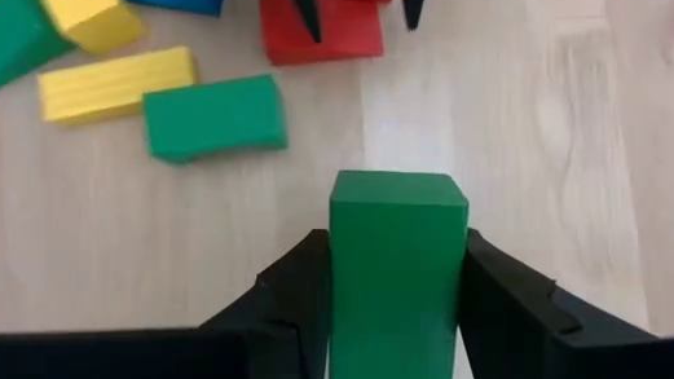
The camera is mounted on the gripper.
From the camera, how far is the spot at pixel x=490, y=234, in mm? 210
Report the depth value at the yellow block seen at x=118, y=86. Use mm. 206
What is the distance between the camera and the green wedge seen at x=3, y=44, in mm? 210
